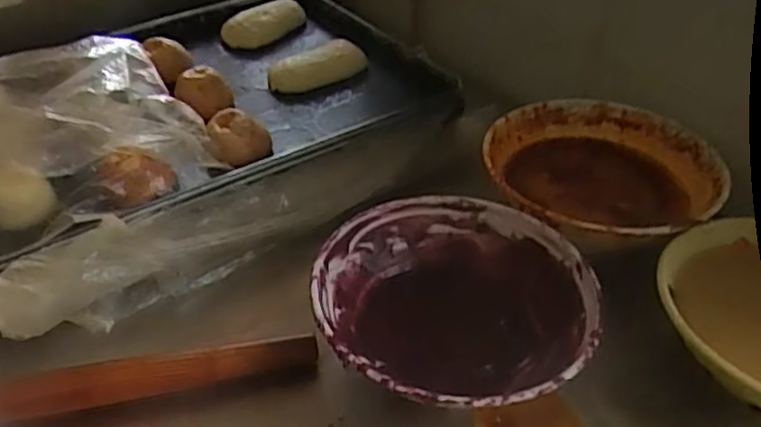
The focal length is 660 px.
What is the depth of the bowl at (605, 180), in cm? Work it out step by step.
Edge pixels: (486, 169), (729, 169)
True size ≈ 24.4 cm
Apparent size = 729 − 486 = 243 px
Depth = focal length × true size / apparent size = 660 × 24.4 / 243 = 66.3 cm
